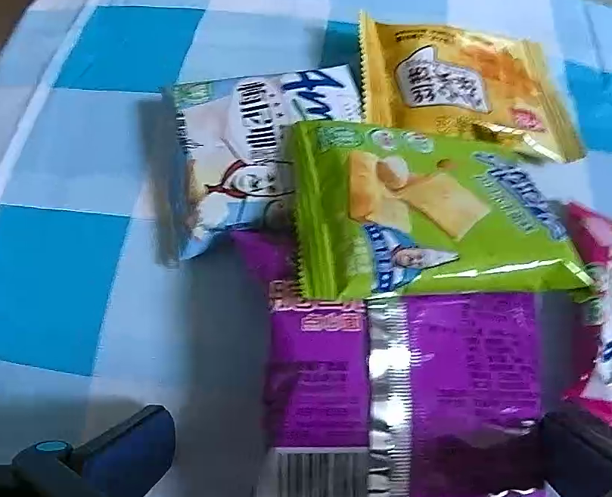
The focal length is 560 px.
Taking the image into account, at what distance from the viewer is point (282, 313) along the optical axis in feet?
0.45

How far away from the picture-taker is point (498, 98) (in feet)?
0.66

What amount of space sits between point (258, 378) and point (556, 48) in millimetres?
203

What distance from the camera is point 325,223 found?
0.485 ft

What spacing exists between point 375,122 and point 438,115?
0.02 meters

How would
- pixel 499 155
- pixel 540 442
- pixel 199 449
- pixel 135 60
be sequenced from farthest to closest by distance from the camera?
pixel 135 60
pixel 499 155
pixel 199 449
pixel 540 442

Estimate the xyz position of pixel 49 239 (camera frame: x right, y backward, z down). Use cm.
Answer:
(-8.9, -18.0, -0.4)

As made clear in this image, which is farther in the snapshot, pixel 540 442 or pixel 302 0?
pixel 302 0

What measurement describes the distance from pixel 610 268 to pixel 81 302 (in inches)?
6.86

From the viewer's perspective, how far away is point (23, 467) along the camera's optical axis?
87 mm

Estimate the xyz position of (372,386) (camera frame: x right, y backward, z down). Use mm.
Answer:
(16, -130, 33)

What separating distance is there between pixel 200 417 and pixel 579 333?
0.391 feet

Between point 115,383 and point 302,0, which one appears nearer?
point 115,383

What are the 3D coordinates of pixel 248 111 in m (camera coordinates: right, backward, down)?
(-0.020, -0.186, -0.046)

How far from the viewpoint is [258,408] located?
0.517ft

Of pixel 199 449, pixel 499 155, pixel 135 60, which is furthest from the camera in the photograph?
pixel 135 60

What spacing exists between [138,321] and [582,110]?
0.20 m

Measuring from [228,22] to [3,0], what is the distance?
63.2 cm

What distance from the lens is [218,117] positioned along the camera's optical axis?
0.18m

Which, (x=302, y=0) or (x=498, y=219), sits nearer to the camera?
(x=498, y=219)

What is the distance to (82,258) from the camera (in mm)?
178

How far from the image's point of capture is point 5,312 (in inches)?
6.59

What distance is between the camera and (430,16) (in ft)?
0.79
